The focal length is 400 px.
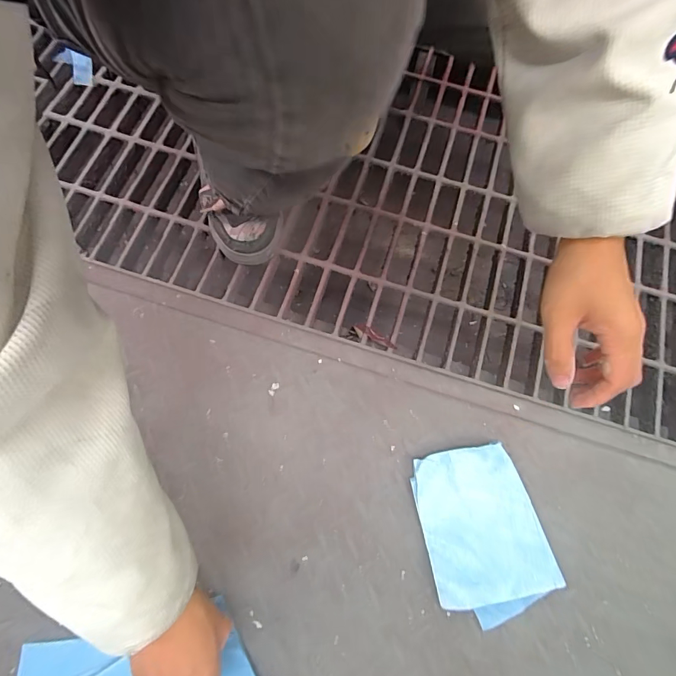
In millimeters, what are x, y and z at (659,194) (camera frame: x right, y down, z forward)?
(227, -101, 280)

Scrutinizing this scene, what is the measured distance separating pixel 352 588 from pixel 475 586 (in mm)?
138

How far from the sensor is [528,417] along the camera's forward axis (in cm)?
52.9

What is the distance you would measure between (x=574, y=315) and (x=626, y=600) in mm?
380

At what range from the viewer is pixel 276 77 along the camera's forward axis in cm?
17.5

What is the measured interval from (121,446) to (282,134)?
226 mm

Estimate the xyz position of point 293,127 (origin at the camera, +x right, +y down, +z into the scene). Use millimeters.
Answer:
(-22, -106, 201)

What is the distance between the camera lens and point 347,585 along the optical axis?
1.486 ft

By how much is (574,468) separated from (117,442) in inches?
20.47

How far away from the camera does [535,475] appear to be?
19.59 inches

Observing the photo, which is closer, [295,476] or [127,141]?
[295,476]

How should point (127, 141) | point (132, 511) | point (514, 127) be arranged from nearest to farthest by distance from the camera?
point (132, 511), point (514, 127), point (127, 141)

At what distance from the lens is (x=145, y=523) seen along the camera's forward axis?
0.288m

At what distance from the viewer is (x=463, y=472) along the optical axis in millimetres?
476

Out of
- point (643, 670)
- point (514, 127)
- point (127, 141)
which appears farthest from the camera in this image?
point (127, 141)

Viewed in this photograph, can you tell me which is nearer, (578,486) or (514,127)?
(514,127)

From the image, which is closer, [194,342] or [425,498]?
[425,498]

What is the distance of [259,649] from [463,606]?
0.226 meters

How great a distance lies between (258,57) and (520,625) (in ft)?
1.892

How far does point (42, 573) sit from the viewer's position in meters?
0.259

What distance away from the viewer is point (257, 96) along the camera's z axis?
0.182m

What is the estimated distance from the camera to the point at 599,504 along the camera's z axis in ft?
1.615

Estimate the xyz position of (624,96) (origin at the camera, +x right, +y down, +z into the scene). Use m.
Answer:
(0.182, -0.153, 0.253)
